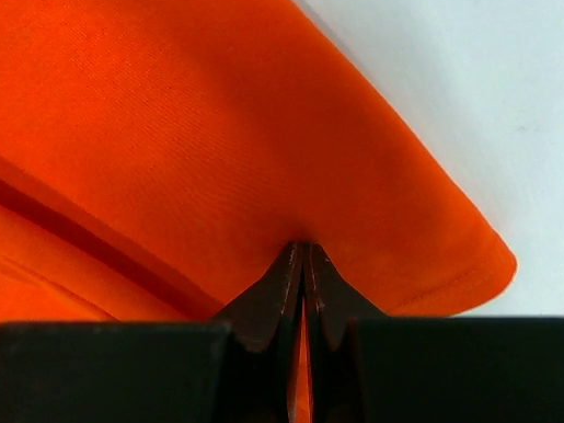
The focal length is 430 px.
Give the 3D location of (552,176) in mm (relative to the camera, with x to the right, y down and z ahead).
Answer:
(107, -13, 163)

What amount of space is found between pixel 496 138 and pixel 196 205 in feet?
0.347

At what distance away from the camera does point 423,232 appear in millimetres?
154

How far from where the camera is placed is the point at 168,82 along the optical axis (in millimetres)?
115

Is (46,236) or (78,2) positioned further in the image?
(46,236)

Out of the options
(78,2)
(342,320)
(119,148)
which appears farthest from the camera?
(119,148)

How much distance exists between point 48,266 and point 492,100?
15.2cm

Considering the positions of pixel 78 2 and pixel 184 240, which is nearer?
pixel 78 2

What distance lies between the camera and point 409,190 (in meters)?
0.144

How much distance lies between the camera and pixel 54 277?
0.450 ft

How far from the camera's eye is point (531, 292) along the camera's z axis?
199 millimetres

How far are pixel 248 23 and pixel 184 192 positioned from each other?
52 millimetres

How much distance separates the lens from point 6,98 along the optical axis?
11.0 centimetres

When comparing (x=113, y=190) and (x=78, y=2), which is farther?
(x=113, y=190)

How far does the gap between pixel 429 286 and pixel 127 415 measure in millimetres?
154

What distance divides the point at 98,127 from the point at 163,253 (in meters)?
0.045

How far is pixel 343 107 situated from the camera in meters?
0.126

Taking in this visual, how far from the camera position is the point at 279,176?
0.134 meters

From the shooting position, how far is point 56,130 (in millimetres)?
117

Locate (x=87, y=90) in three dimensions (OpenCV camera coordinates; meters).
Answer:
(-0.051, -0.032, 0.113)

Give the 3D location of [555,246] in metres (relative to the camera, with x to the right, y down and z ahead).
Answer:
(0.122, 0.015, 0.185)

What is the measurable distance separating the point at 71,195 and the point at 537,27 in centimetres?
15.1

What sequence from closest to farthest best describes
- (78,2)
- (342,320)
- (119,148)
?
(342,320) → (78,2) → (119,148)
